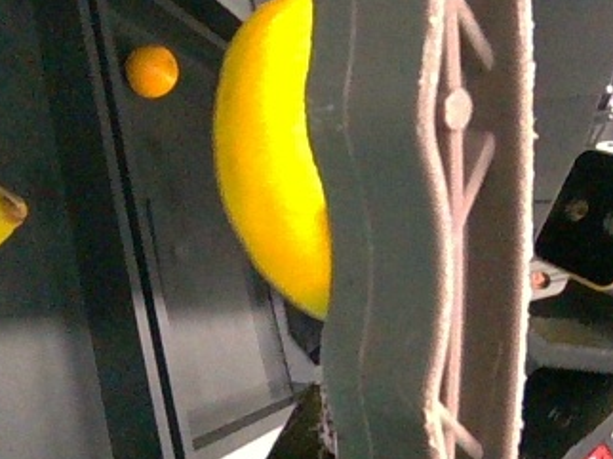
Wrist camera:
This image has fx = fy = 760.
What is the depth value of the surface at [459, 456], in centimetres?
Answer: 6.8cm
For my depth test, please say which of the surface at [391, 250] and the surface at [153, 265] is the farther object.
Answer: the surface at [153, 265]
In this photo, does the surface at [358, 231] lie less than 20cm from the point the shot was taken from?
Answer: yes
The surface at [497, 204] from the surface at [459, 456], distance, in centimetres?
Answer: 2.3cm
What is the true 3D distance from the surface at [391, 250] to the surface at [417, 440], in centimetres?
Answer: 1.6cm
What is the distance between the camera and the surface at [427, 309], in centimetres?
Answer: 6.3cm
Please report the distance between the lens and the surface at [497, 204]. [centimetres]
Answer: 6.9cm
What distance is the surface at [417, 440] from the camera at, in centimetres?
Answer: 6.3cm
